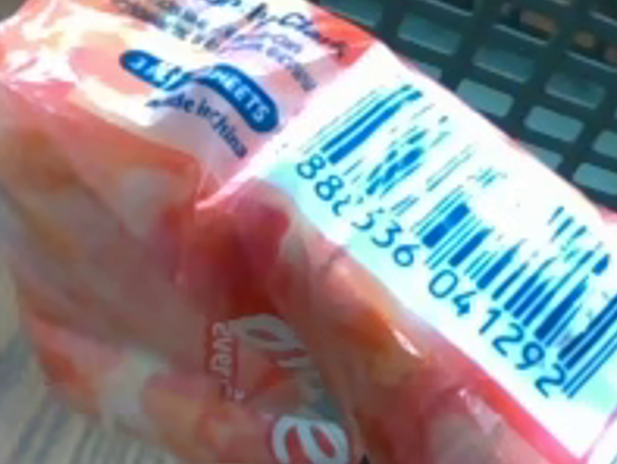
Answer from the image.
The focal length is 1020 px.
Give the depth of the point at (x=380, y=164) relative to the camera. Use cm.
Roughly 7.4cm
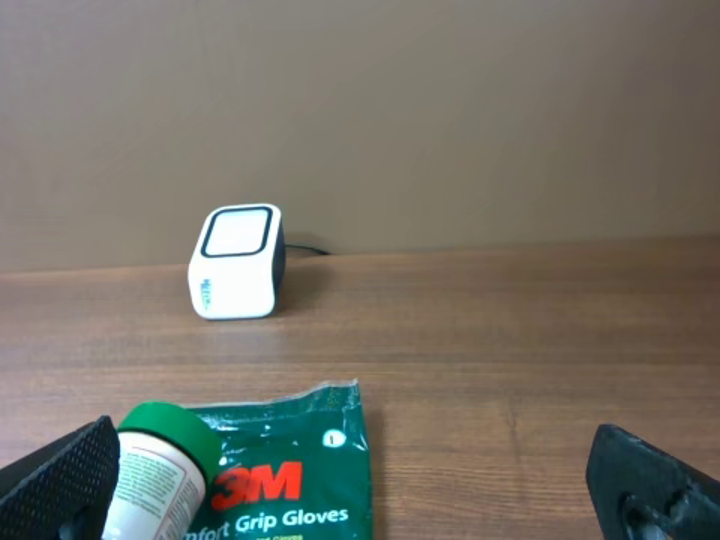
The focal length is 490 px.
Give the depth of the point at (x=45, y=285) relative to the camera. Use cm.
Roughly 64.1cm
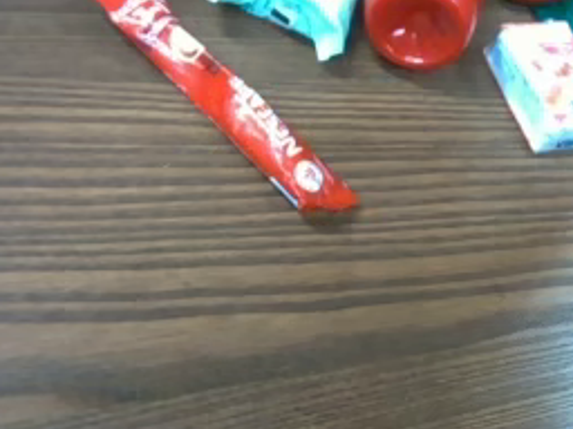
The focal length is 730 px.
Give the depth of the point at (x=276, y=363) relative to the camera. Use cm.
Roughly 30.9cm
